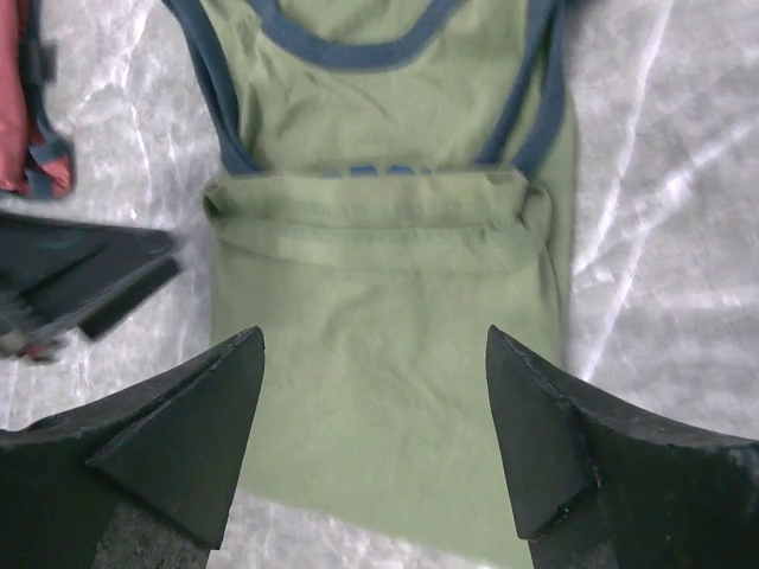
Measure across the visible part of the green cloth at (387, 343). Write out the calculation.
True size ≈ 31.3 cm
Opposite edges: (387, 66), (387, 534)
Size in the image = 534 − 66 = 468 px
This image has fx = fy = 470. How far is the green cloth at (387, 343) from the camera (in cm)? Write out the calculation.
Depth = focal length × true size / size in the image = 470 × 31.3 / 468 = 31.4 cm
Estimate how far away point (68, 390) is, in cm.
47.4
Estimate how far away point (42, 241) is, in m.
0.230
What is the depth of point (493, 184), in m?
0.269
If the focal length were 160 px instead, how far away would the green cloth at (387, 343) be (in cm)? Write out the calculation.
Depth = focal length × true size / size in the image = 160 × 31.3 / 468 = 10.7 cm
